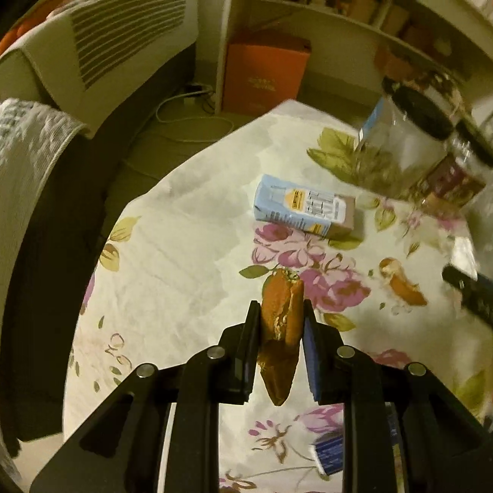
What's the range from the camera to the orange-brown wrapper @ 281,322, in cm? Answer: 10.3 cm
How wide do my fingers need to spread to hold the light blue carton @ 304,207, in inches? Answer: 2.0 in
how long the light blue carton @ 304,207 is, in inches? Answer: 4.7 in
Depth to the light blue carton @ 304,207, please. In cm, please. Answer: 26.8 cm
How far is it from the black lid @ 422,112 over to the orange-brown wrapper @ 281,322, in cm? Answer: 27.1 cm
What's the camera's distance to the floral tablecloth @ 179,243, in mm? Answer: 244 mm
